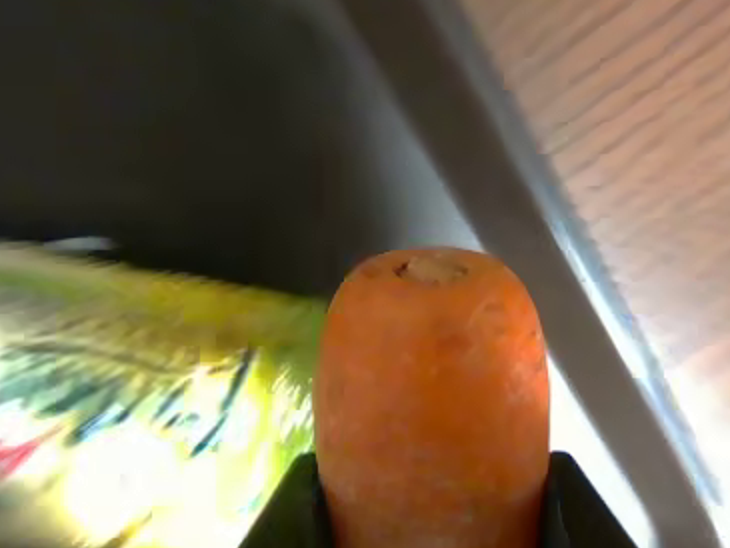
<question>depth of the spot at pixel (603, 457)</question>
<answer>5.4 in</answer>
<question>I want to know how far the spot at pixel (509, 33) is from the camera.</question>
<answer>4.3 in</answer>
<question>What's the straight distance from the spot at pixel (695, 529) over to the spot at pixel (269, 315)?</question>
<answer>4.7 in</answer>
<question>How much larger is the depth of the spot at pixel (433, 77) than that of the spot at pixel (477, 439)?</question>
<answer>1.4 in</answer>
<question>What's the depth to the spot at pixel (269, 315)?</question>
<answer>4.4 in</answer>
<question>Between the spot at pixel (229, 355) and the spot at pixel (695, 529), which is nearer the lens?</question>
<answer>the spot at pixel (229, 355)</answer>
